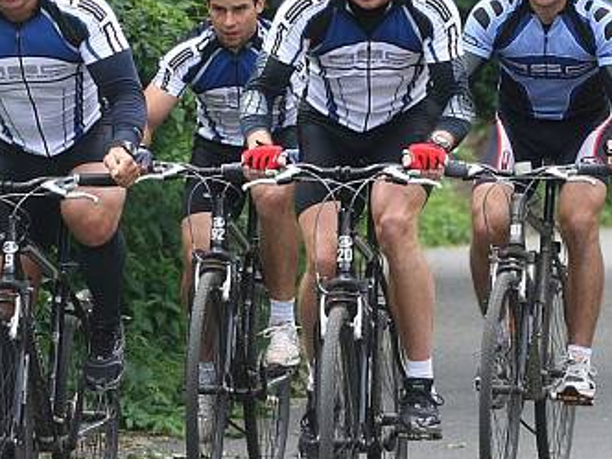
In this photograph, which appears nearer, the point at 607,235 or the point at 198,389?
the point at 198,389

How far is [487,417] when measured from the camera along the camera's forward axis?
61.7 ft

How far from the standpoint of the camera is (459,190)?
69876 mm

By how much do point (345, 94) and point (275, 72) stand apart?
1.80 feet

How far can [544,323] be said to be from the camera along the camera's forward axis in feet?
66.3

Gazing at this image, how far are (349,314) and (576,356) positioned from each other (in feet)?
13.6

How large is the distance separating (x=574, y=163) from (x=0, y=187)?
16.3 ft

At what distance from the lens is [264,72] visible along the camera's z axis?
60.7 ft

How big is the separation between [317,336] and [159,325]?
8.31m

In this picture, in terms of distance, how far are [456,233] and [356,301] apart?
43.7m

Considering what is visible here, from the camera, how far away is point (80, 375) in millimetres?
17782

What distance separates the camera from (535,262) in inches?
805

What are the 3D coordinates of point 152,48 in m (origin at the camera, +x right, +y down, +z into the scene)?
(-0.68, -0.80, 23.72)

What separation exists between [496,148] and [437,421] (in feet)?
11.7

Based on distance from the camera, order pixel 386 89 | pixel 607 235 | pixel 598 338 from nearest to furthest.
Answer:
1. pixel 386 89
2. pixel 598 338
3. pixel 607 235

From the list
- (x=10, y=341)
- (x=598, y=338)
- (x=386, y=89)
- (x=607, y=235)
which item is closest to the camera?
(x=10, y=341)

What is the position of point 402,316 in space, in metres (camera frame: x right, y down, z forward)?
(0.33, 0.29, 18.14)

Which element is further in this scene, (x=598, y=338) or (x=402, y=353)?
(x=598, y=338)

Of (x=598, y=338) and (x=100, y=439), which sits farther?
(x=598, y=338)

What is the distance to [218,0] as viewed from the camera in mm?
21138

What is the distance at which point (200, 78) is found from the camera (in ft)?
70.2

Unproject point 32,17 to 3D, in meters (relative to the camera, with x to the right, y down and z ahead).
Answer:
(-0.88, -0.68, 17.09)

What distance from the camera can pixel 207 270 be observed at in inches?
780
